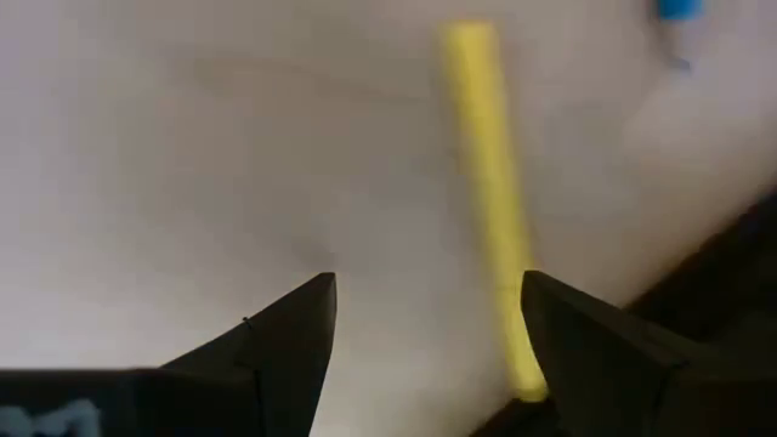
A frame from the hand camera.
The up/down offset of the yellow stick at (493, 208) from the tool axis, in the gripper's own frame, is 2cm up.
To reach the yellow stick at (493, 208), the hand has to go right.
